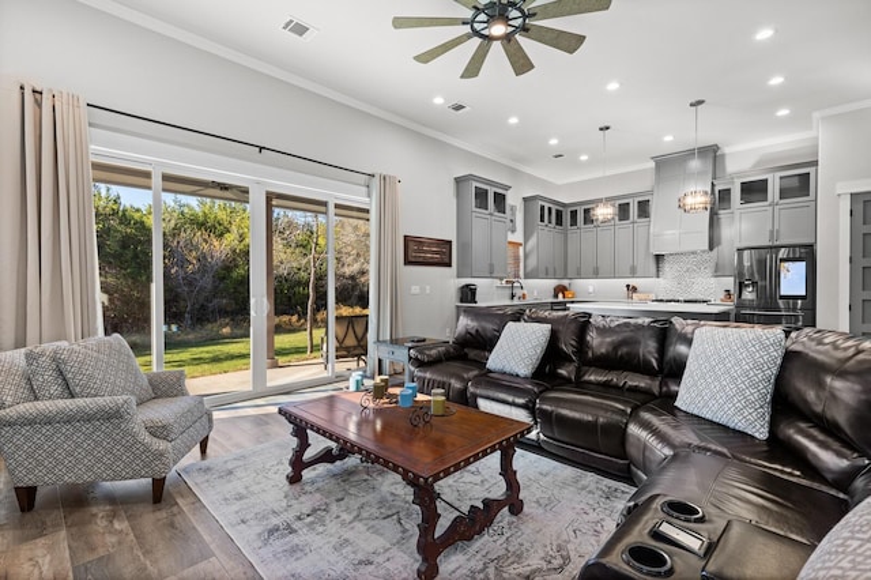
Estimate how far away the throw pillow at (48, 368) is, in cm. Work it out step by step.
Endpoints: (49, 342), (48, 400)
True size ≈ 30.8 cm
Size in the image = sqrt((49 - 48)^2 + (400 - 342)^2) = 58 px
Focal length ≈ 400 px
Distance = focal length * true size / size in the image = 400 * 30.8 / 58 = 212.4 cm
